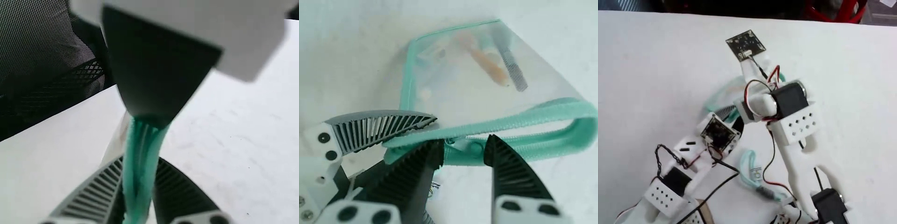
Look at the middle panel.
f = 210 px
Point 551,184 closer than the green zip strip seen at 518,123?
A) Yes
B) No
B
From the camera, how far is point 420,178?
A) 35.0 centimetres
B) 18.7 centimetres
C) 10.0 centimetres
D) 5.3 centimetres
C
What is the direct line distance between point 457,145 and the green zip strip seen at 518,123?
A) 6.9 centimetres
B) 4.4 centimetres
B
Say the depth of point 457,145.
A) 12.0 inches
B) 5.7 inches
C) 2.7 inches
B
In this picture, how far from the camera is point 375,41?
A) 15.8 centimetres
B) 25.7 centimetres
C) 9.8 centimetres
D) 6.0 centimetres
B
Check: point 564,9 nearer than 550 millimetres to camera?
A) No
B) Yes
B
